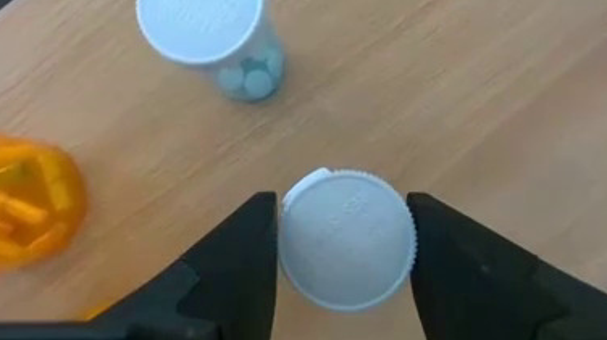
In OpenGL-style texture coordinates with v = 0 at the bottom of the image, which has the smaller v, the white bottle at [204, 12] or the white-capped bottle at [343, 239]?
The white-capped bottle.
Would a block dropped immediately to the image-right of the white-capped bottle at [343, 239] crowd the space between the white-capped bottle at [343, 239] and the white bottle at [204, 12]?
No.
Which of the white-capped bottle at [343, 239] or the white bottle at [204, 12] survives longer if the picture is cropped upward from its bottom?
The white bottle.
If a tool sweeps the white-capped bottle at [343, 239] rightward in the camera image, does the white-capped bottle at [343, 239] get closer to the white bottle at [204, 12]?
No.
